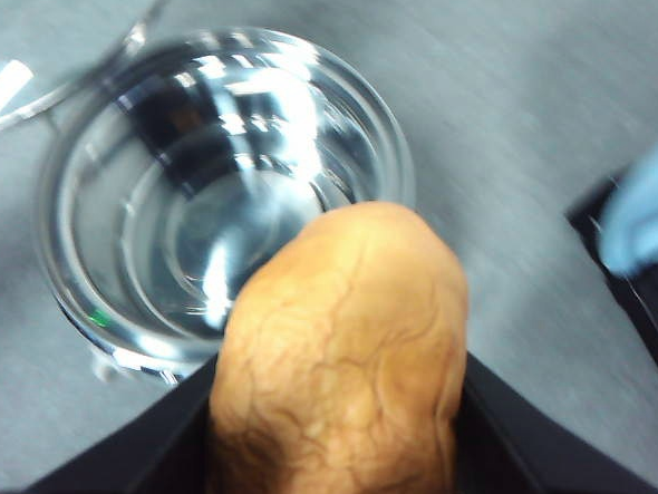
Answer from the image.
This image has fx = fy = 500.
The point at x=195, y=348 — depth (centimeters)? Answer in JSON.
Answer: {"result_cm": 29.3}
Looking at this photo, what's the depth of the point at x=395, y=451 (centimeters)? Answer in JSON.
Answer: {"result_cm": 7.7}
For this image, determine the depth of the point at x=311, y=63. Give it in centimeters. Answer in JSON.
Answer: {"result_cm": 33.9}
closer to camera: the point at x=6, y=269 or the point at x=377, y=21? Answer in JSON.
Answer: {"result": "point at x=6, y=269"}
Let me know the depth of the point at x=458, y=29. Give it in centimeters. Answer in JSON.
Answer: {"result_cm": 51.8}
